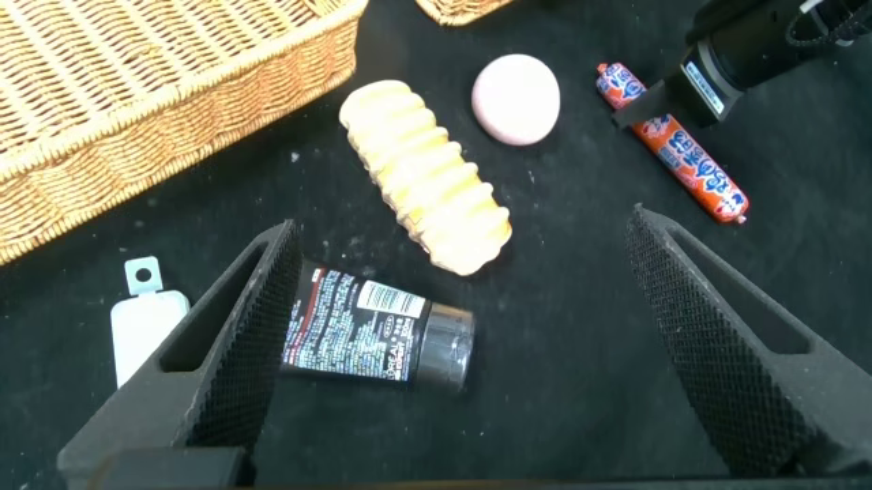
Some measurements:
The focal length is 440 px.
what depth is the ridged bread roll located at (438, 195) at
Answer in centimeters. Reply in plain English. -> The distance from the camera to the ridged bread roll located at (438, 195) is 27.6cm.
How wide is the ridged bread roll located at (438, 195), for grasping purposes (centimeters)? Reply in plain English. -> Edge to edge, the ridged bread roll located at (438, 195) spans 6.1cm.
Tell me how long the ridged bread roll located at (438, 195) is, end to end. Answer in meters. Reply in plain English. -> The estimate for the length of the ridged bread roll located at (438, 195) is 0.145m.
